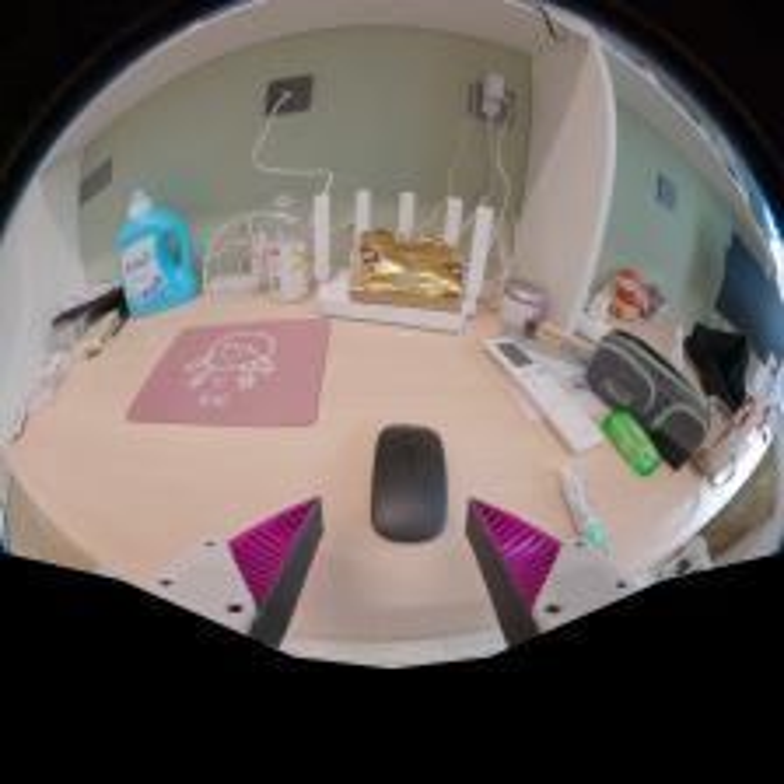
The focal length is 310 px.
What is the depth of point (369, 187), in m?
0.475
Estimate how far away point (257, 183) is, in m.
0.444
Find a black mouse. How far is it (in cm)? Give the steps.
Position in the image: (411, 470)
Edge pixels: (372, 483), (446, 483)
Size in pixels = 446 - 372 = 74 px
Real size ≈ 5.6 cm
Distance = focal length * real size / size in pixels = 310 * 5.6 / 74 = 23.5 cm
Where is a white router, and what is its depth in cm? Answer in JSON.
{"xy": [334, 292], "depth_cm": 44.5}
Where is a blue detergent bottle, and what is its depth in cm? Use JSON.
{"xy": [152, 281], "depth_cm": 43.0}
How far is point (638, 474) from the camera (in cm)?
25.2
